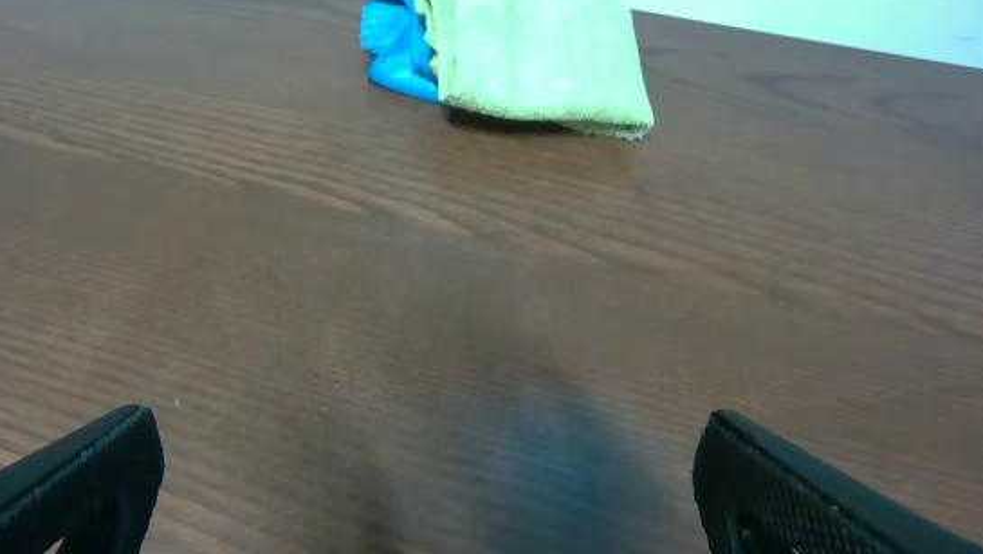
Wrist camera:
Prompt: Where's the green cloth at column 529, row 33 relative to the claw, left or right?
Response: right

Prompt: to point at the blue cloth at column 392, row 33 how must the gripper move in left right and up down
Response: left by 2.3 cm, up by 1.2 cm

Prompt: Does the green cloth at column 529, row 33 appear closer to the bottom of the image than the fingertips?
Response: no

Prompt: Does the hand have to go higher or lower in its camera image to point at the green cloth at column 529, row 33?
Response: up

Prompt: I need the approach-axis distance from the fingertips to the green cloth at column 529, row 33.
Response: approximately 33.6 cm

